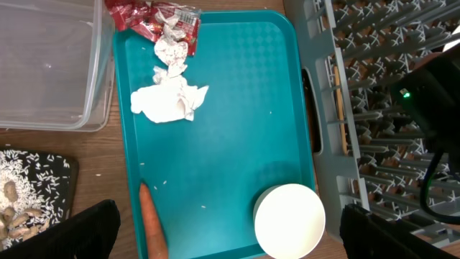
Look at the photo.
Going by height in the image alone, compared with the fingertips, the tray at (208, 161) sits higher.
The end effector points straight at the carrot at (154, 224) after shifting 11.6cm to the left and 20.9cm down.
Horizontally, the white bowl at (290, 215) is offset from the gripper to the right.
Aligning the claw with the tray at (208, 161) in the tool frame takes 3.7cm to the left and 14.4cm down.
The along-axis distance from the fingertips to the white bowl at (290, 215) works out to 19.7cm.
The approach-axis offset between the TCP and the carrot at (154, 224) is 18.1cm.
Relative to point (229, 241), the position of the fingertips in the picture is higher.
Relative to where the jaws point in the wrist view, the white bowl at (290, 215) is 20.7cm down.
